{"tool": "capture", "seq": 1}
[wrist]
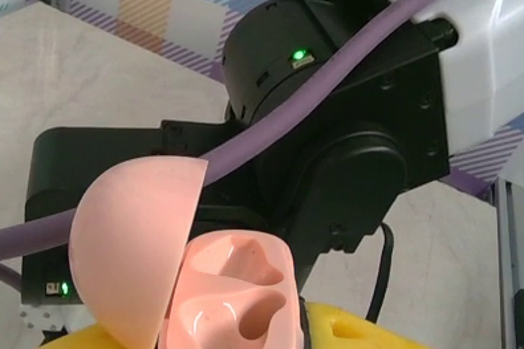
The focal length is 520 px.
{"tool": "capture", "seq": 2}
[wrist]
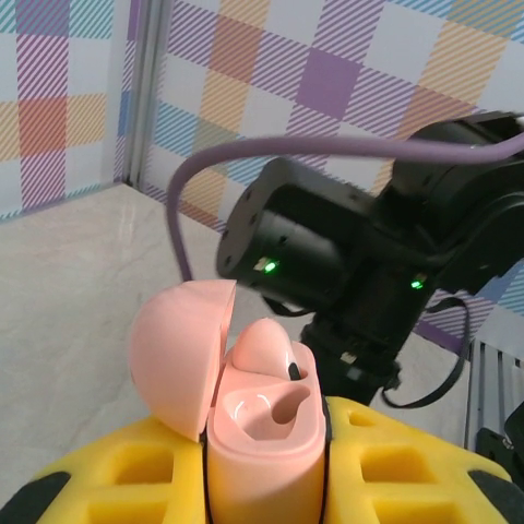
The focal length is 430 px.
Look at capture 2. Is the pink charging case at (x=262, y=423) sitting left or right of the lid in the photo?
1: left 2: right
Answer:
2: right
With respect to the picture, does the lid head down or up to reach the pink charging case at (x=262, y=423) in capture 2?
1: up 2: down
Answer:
2: down
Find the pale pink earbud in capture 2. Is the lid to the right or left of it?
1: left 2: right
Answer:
1: left
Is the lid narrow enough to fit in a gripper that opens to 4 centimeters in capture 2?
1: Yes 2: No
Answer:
1: Yes
